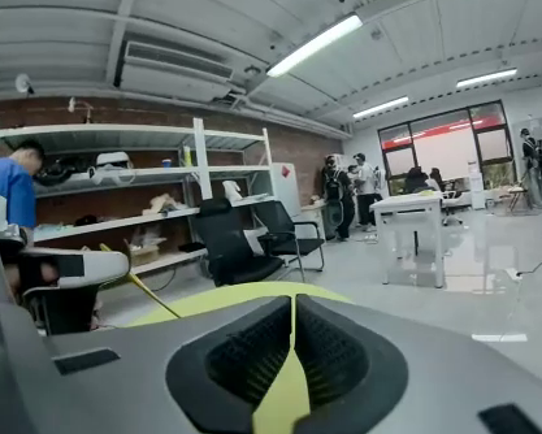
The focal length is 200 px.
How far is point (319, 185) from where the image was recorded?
4.79 m

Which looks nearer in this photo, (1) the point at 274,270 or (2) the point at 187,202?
(1) the point at 274,270

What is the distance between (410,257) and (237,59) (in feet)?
11.56

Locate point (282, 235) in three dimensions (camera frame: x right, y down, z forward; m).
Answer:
(0.143, 0.236, 2.447)

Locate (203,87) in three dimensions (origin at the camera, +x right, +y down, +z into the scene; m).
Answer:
(-0.953, -1.719, 2.301)

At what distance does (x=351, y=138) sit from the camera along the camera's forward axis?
16.789 ft

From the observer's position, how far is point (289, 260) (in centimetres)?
291.6

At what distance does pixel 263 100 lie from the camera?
11.389 ft

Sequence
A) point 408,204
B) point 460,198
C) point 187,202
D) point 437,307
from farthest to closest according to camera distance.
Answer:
point 460,198 → point 187,202 → point 408,204 → point 437,307

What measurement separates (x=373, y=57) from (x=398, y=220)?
2585 mm

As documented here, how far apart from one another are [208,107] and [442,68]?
4.10m

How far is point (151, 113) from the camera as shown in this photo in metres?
2.29

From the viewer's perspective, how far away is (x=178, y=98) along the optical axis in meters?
2.42

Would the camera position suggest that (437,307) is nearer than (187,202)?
Yes

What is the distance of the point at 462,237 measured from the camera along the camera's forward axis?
86.70 inches

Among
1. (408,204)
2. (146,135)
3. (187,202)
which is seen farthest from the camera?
(187,202)

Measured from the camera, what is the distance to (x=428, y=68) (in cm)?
228.3

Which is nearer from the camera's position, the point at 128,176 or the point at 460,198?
the point at 128,176

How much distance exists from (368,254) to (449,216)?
2.31 metres

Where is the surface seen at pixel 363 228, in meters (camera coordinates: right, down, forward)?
(2.141, 0.285, 4.305)

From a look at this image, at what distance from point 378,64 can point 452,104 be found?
253.9 cm

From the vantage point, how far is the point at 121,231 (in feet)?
6.74

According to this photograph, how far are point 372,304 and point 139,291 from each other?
2573mm
